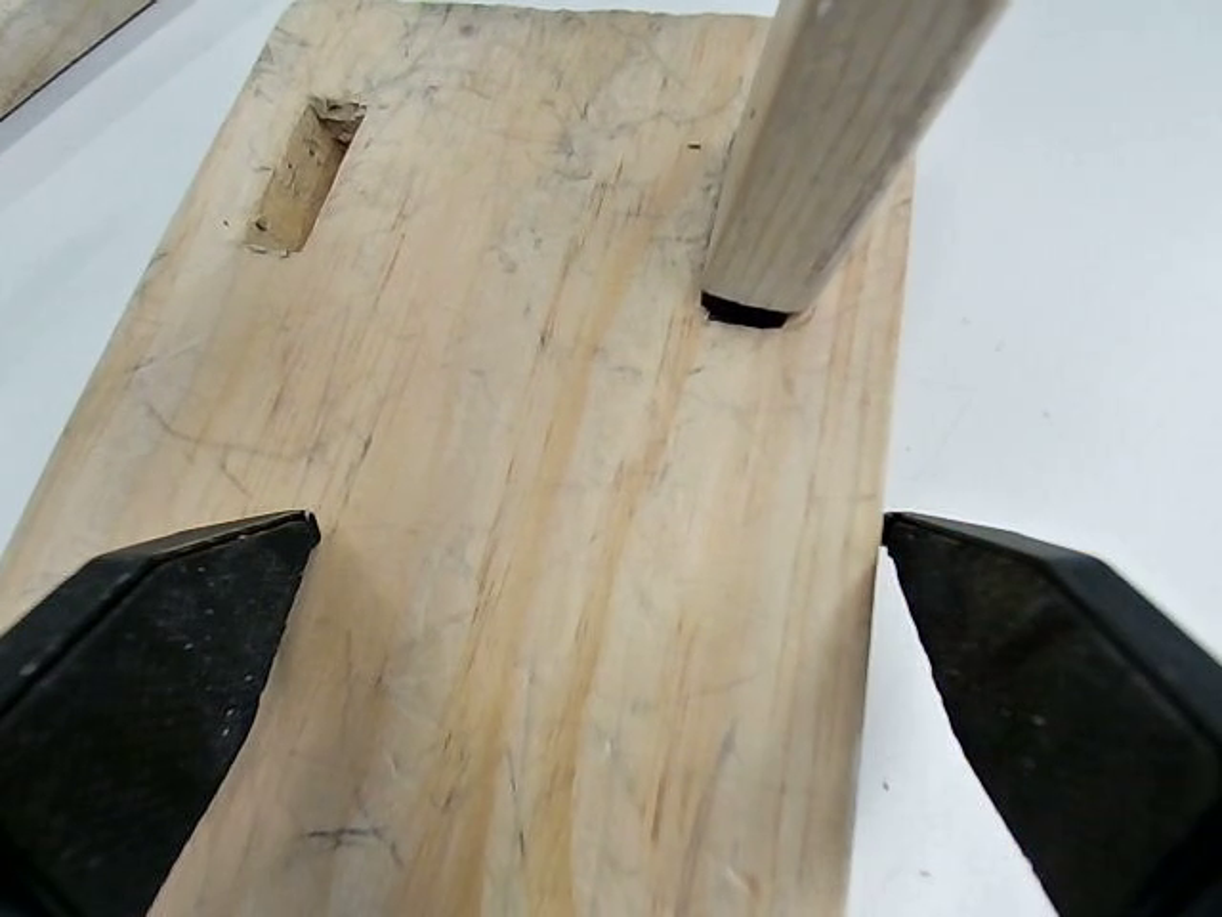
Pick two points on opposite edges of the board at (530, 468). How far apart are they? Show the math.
Actual size ≈ 14.5 cm
Edge pixels: (57, 447), (881, 485)
Apparent size = √((881 − 57)² + (485 − 447)²) = 825 px
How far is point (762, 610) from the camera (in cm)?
8.8
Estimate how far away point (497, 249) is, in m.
0.110
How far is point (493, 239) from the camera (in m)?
0.111
